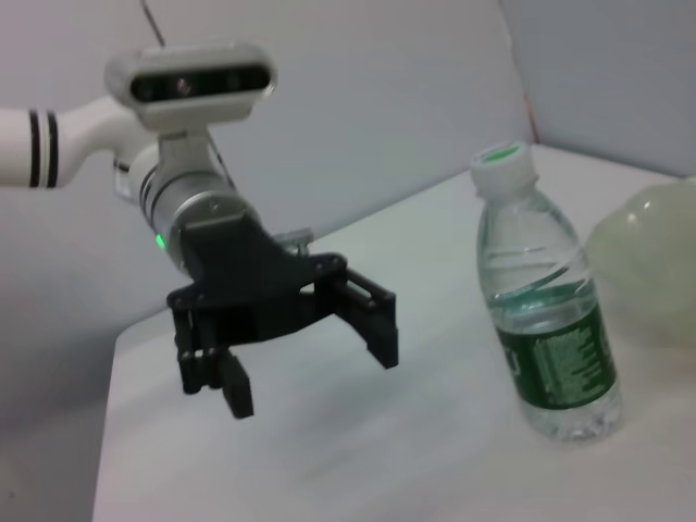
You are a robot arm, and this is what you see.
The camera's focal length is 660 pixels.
If I'm looking through this camera, how far away is the spot at [381, 426], in meters?
About 0.467 metres.
Please tell me whether the spot at [3, 252] or the spot at [676, 209] is farther from the camera.
The spot at [3, 252].
Is the spot at [255, 414] nearer than 0.2 metres to the camera or not? True or false?
False.
Of the spot at [284, 138] and the spot at [657, 361], which has the smaller depth?
The spot at [657, 361].
Estimate the real-world distance between the spot at [284, 138] and the spot at [346, 449]. Measure in meters.
About 0.466 metres.
Distance of the spot at [346, 449] from the lens, in meters?
About 0.459 metres.
